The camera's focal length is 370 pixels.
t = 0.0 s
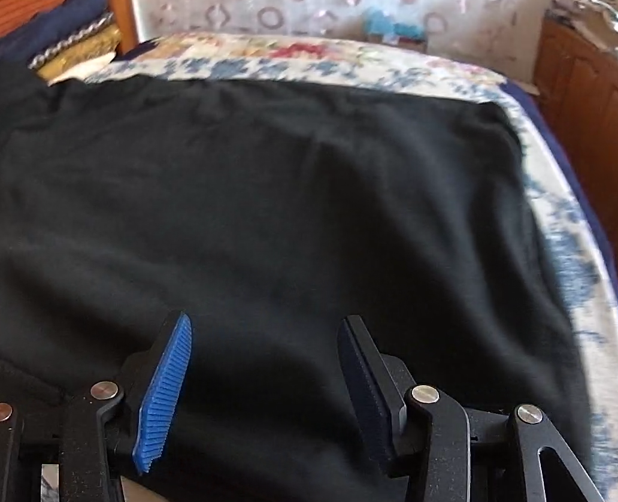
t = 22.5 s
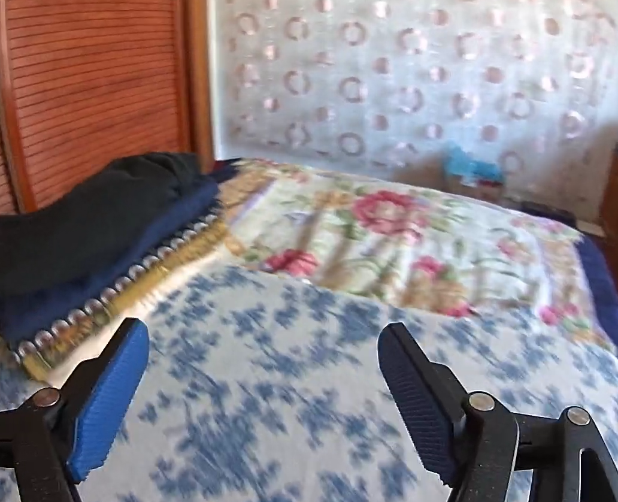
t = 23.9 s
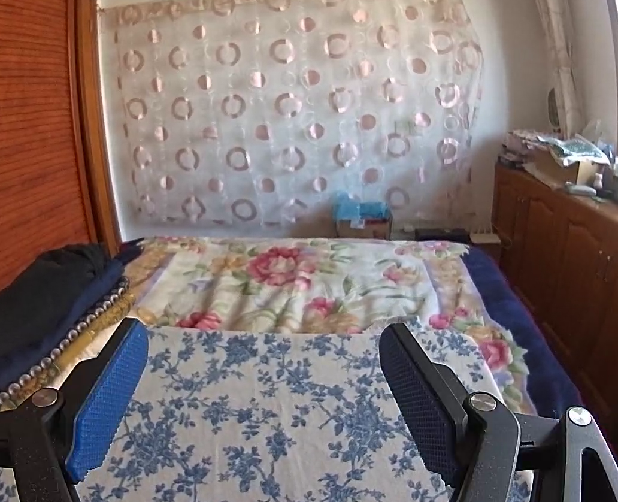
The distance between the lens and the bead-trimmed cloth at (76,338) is 415 millimeters.
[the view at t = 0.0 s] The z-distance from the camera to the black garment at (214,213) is 200 millimeters.
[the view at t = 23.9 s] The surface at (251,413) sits 384 millimeters from the camera.
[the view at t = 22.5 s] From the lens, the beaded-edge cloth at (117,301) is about 326 millimeters away.
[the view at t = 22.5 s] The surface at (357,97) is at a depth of 1882 millimeters.
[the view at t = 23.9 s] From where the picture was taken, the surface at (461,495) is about 54 millimeters away.
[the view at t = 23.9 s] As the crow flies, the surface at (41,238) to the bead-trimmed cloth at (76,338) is 829 millimeters.
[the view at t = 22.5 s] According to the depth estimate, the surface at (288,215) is 1143 millimeters from the camera.
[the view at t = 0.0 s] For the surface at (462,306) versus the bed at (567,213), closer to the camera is the surface at (462,306).
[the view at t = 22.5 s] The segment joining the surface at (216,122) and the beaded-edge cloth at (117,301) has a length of 2152 millimeters.
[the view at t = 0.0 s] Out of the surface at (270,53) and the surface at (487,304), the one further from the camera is the surface at (270,53).
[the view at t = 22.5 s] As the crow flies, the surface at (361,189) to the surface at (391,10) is 1057 millimeters.
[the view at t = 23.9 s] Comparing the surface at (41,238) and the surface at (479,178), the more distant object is the surface at (479,178).
